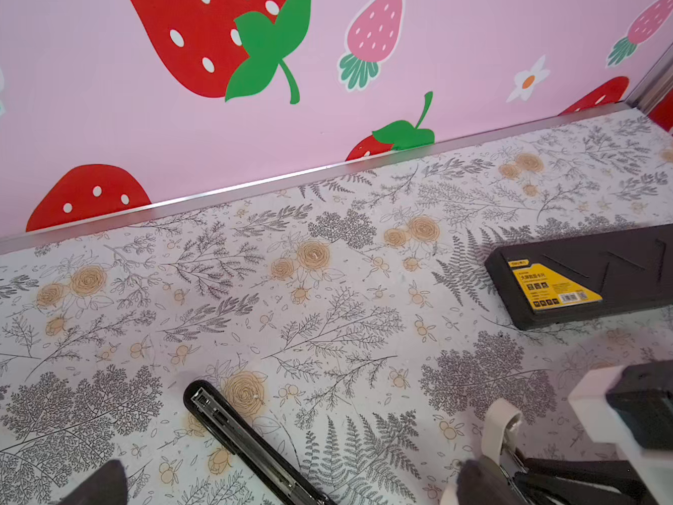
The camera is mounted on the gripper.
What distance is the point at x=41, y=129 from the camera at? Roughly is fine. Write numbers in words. Thirty-three centimetres.
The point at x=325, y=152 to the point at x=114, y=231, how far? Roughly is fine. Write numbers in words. Thirty centimetres.
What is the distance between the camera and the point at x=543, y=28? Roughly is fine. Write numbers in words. Fifty-one centimetres.
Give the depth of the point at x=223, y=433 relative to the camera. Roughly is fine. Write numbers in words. Twenty-six centimetres.
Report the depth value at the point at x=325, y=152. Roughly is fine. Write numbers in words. Fifty-one centimetres.
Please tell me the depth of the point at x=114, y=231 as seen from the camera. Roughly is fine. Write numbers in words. Thirty-nine centimetres.
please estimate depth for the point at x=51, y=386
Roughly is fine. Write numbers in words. Twenty-nine centimetres.
